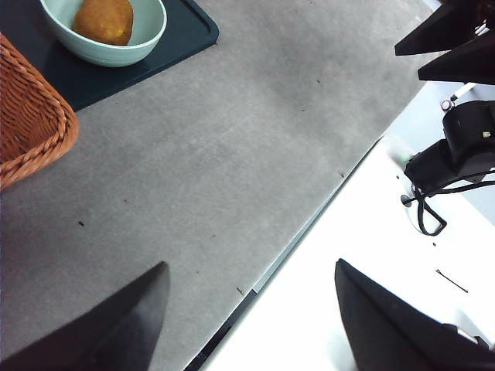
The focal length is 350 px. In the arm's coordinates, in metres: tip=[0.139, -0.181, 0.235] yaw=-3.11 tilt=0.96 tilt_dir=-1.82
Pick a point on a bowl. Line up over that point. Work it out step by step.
Bowl: pixel (150, 13)
Spot straight below the gripper: (161, 348)
Offset right in the picture ≈ -0.065 m
Offset up in the picture ≈ 0.334 m
Picture right, in the arm's axes = (cos(yaw), sin(yaw)) = (cos(-3.11), sin(-3.11)) = (-1.000, -0.032)
Picture up, in the arm's axes = (-sin(yaw), cos(yaw)) = (0.032, -1.000)
Move = offset right · picture right + offset up · picture up = -0.065 · (-1.000, -0.032) + 0.334 · (0.032, -1.000) = (0.076, -0.332) m
Goal = tip + move = (0.139, -0.181) + (0.076, -0.332) = (0.215, -0.513) m
Length of the move = √(0.076² + (-0.332)²) = 0.341 m
Lined up before the move (within 0.02 m)? 0.341 ≥ 0.02, so no
